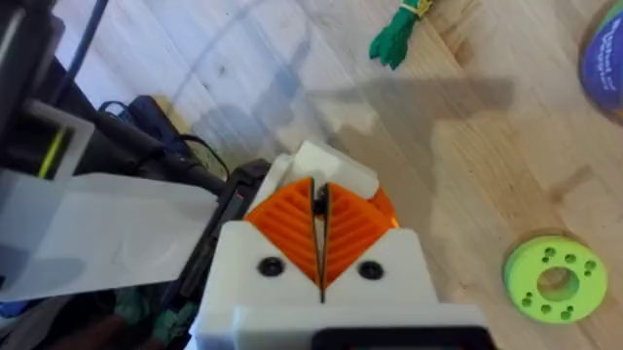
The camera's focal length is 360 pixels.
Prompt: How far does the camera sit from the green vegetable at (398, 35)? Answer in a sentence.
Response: The camera sees the green vegetable at (398, 35) at a depth of 0.328 m.

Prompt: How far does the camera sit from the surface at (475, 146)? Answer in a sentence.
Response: The camera sees the surface at (475, 146) at a depth of 0.357 m.

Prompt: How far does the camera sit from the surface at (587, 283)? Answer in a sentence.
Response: The camera sees the surface at (587, 283) at a depth of 0.345 m.

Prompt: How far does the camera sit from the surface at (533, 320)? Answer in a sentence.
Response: The camera sees the surface at (533, 320) at a depth of 0.381 m.

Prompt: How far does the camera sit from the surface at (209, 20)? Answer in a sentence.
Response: The camera sees the surface at (209, 20) at a depth of 0.381 m.

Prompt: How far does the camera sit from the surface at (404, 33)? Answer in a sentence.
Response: The camera sees the surface at (404, 33) at a depth of 0.331 m.

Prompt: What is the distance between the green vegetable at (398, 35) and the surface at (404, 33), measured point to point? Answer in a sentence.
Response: The real-world distance between the green vegetable at (398, 35) and the surface at (404, 33) is approximately 0.007 m.

